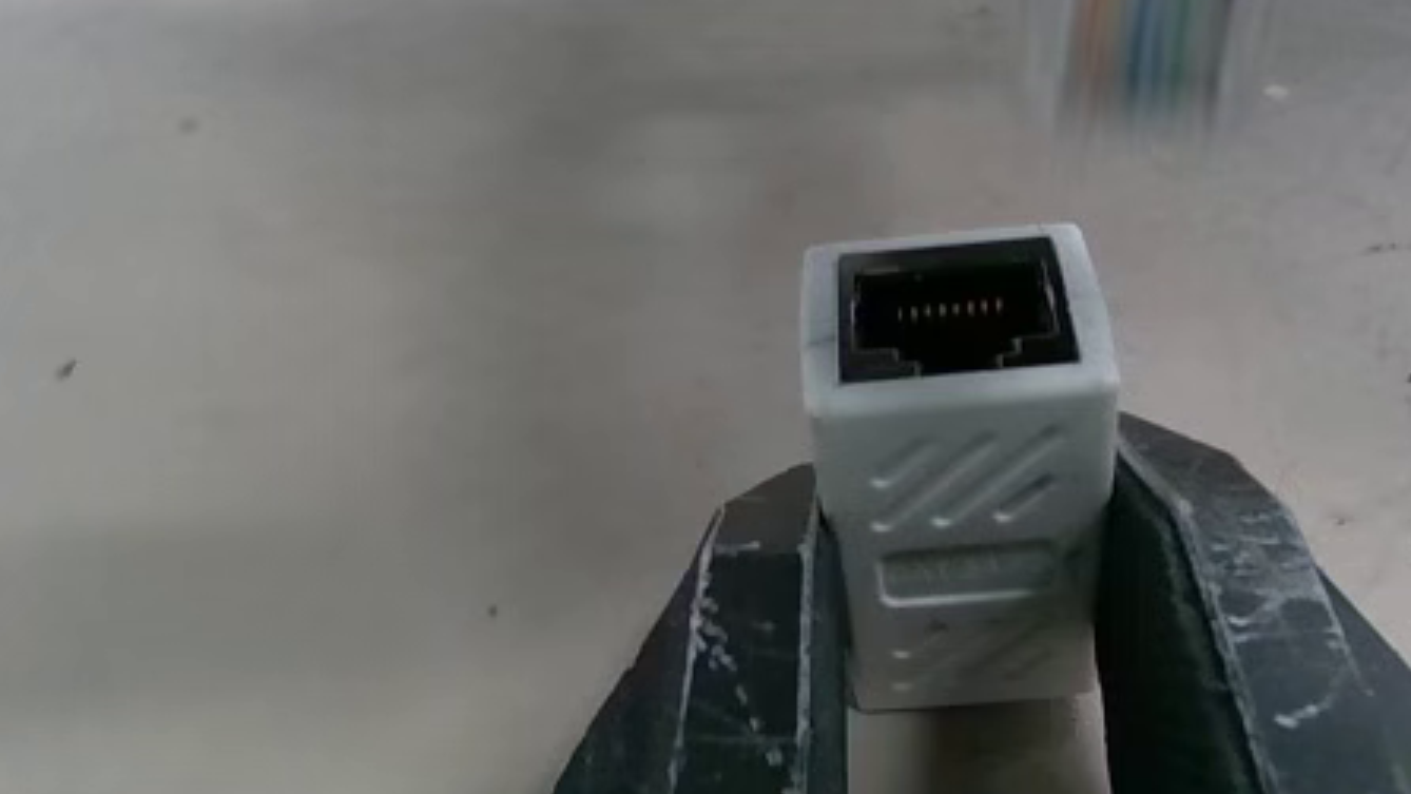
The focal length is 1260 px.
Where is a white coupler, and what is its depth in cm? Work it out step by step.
Position in the image: (960, 450)
Edges: (818, 481), (1114, 456)
Span in pixels = √((1114 - 818)² + (481 - 456)²) = 297 px
Actual span ≈ 1.9 cm
Distance = focal length × actual span / span in pixels = 1260 × 1.9 / 297 = 8.1 cm
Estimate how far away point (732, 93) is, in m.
0.15
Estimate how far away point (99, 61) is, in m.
0.15
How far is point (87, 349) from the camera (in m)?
0.12
